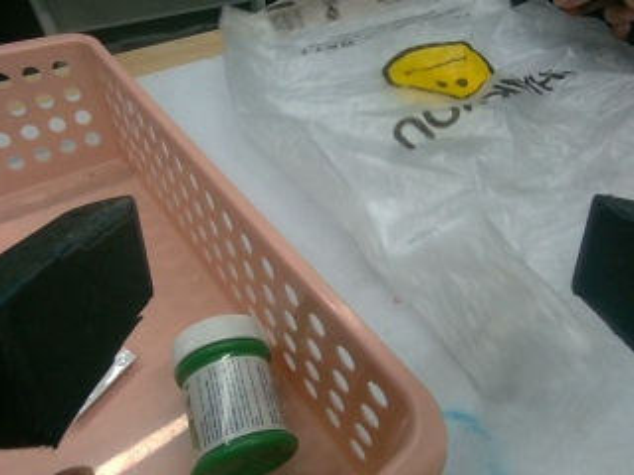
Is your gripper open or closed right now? It is open.
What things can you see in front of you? I can see a perforated plastic basket with a small labelled jar in it, and a plastic bag with a smiley face lying on a white surface.
i need the depth for point (131, 103)
Report lengths in meters. Roughly 0.225m.
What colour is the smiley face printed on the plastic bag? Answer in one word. Yellow
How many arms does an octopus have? An octopus has eight arms.
Let me know the depth of the spot at (232, 406). Report lengths in meters. Roughly 0.155m.
So which is further, point (387, 319) or point (278, 458)? Point (387, 319).
